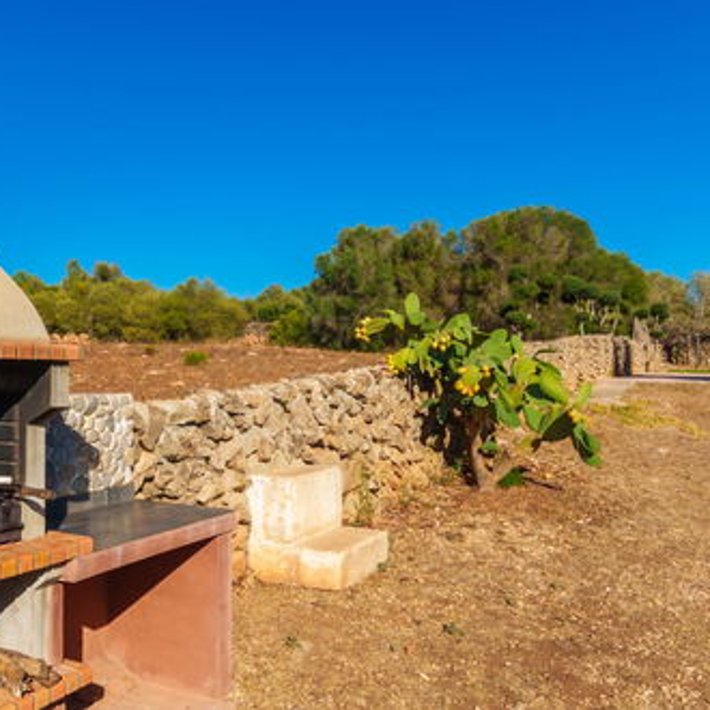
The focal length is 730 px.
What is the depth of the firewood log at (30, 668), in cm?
278.3
